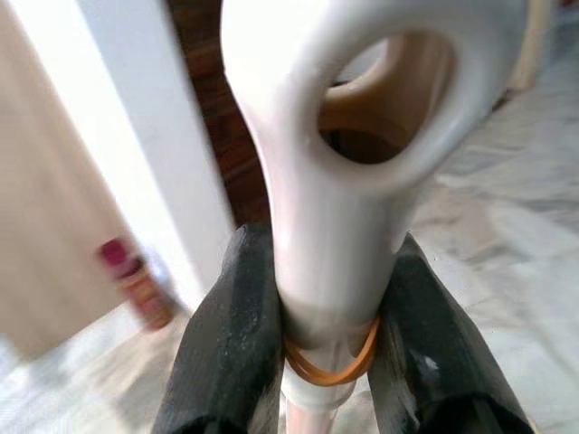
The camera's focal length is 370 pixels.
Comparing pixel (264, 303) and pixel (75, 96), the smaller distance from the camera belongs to pixel (264, 303).
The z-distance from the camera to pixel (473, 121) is 0.066 metres.
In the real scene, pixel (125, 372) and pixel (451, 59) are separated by 1.216 metres, point to point.
